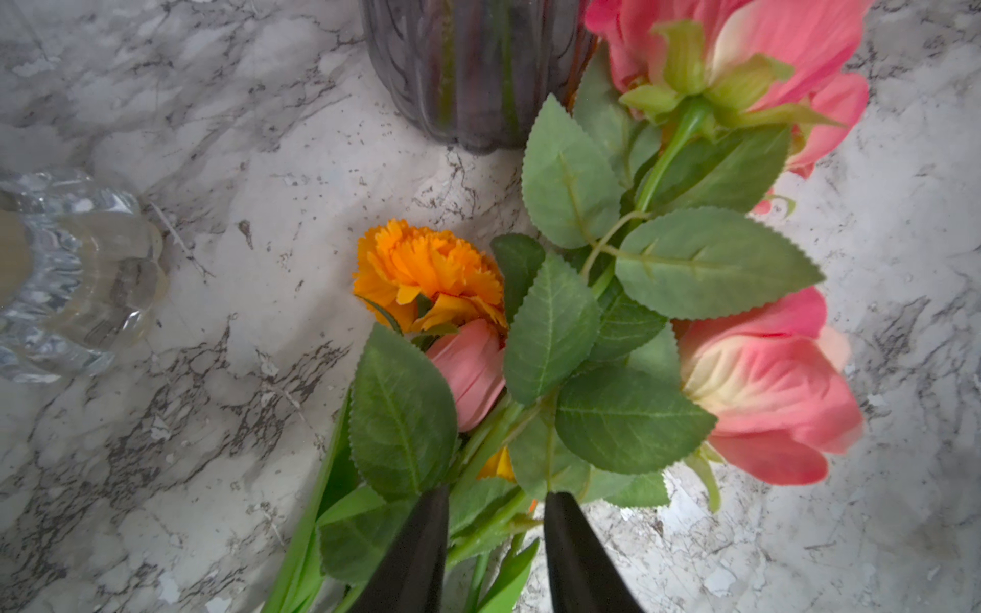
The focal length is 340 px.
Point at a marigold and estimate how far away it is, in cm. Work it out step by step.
Pixel: (414, 262)
Opposite edges: (428, 228), (430, 327)
Apparent size = √((430 - 428)² + (327 - 228)²) = 99 px
Physical size ≈ 3.6 cm
Depth = focal length · physical size / apparent size = 340 · 3.6 / 99 = 12.4 cm
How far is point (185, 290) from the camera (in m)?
0.165
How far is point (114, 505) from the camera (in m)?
0.156
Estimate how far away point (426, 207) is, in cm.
17.6
